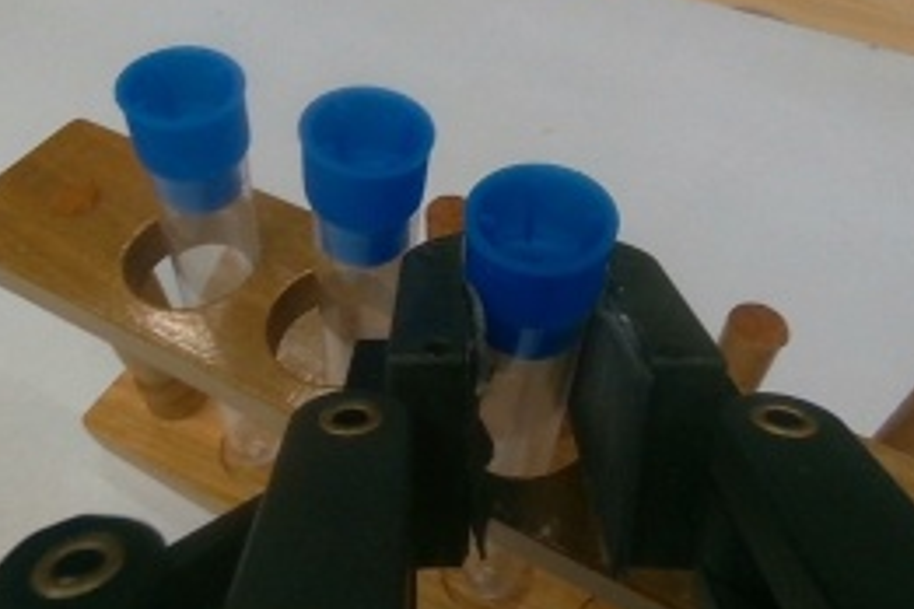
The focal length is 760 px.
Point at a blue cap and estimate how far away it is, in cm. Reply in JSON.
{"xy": [537, 215], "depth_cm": 7.5}
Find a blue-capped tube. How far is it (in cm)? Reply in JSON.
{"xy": [183, 89], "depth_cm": 10.1}
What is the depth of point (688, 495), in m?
0.07
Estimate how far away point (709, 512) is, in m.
0.07
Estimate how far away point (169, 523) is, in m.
0.18
